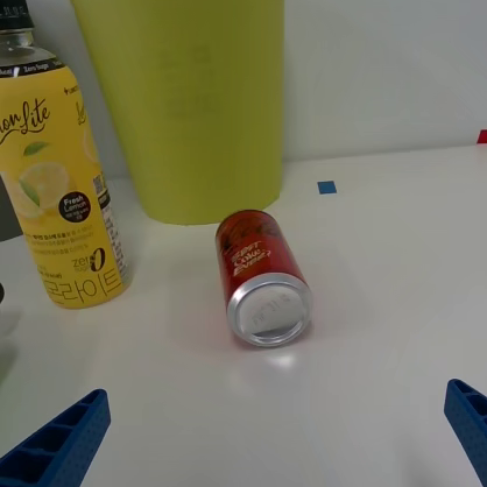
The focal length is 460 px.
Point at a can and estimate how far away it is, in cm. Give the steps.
Pixel: (265, 291)
Edges: (223, 283), (300, 272)
Size in pixels = √((300 - 223)² + (283 - 272)²) = 78 px
True size ≈ 4.8 cm
Depth = focal length · true size / size in pixels = 460 · 4.8 / 78 = 28.3 cm
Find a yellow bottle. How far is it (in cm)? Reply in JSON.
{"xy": [49, 162], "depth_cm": 28.6}
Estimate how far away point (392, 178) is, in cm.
52.6
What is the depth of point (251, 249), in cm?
29.1
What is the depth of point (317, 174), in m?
0.556
